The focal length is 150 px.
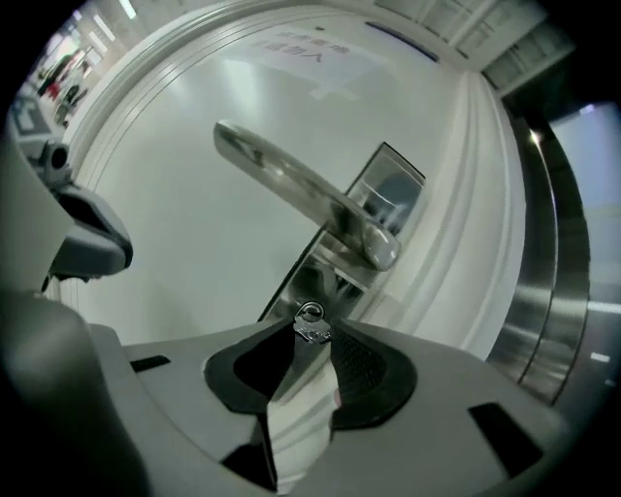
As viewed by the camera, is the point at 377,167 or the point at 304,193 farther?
the point at 377,167

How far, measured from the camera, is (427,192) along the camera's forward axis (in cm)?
14.5

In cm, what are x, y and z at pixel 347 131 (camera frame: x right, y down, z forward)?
(4.1, -13.6, 14.2)

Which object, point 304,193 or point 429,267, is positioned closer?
point 304,193

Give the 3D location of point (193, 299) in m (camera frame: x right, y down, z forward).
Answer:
(-0.129, 0.056, 0.126)

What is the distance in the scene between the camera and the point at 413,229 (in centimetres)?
14.3

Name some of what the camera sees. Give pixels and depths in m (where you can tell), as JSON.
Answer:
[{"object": "small silver key", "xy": [310, 323]}, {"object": "lever door handle", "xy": [291, 180], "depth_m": 0.068}, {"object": "steel plate", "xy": [378, 199], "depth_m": 0.137}]

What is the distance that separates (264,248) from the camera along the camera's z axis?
0.14m

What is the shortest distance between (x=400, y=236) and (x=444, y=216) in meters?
0.05

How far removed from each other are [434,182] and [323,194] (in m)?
0.18

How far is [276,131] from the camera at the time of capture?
0.14 metres

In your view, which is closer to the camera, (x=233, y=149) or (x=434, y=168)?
(x=233, y=149)

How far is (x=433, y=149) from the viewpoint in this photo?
5.87 inches

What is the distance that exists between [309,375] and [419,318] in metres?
0.13

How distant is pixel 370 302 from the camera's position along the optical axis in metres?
0.14

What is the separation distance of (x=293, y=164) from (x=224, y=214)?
0.10 metres

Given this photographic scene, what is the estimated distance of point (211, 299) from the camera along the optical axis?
0.13m

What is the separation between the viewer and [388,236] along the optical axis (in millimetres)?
73
